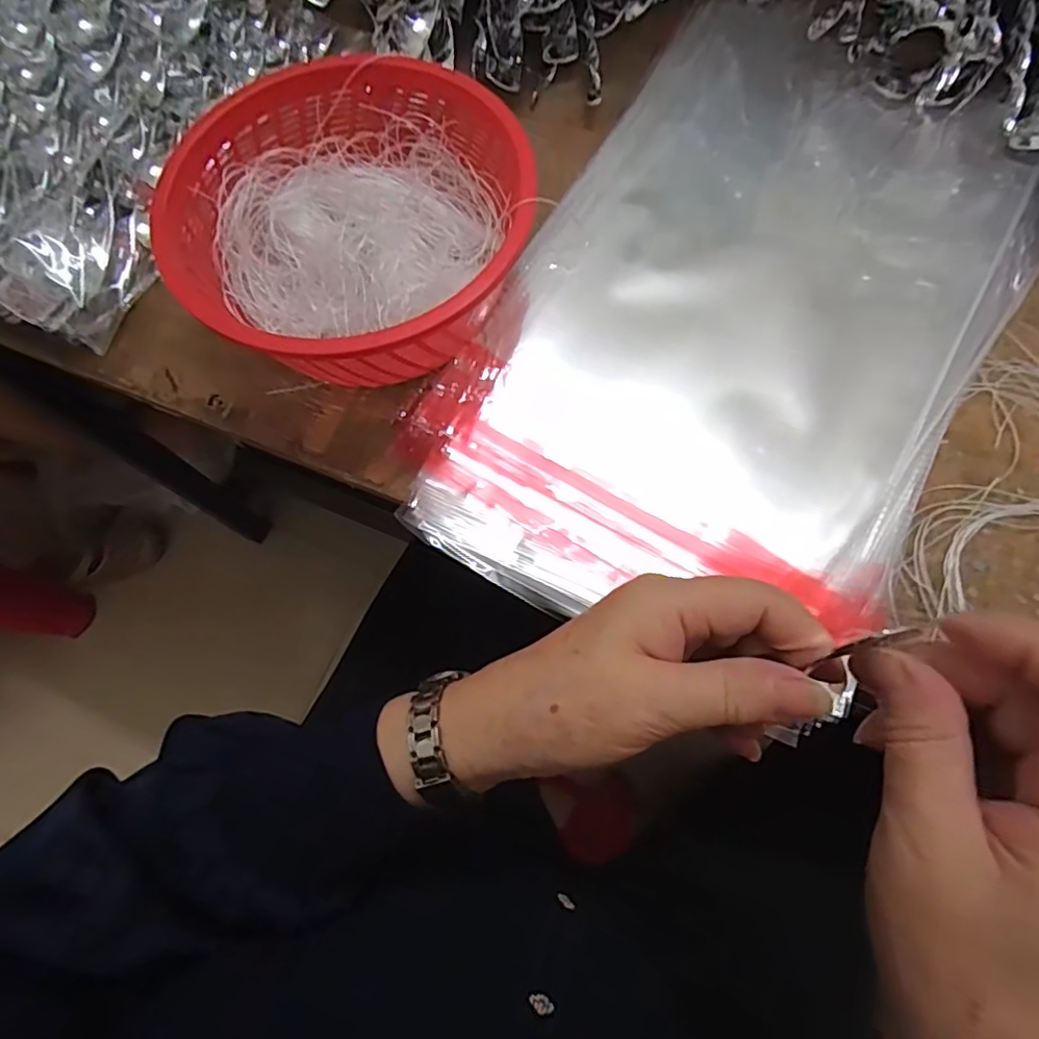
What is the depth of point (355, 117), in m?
0.29
